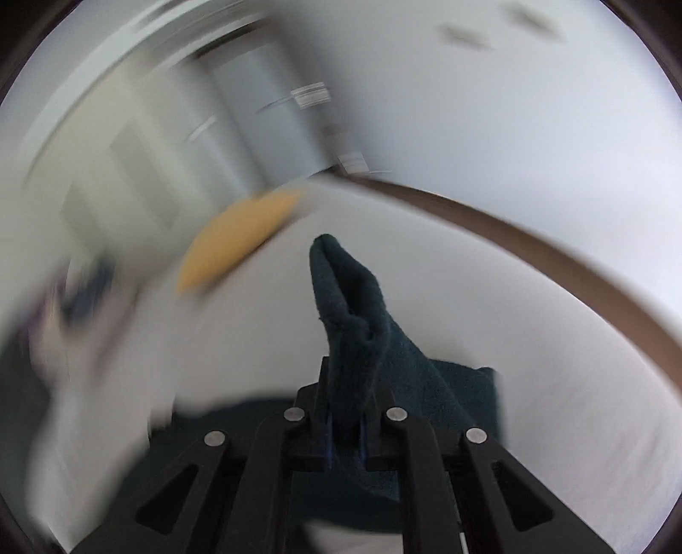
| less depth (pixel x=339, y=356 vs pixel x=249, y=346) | pixel x=339, y=356 |
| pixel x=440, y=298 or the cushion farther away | cushion |
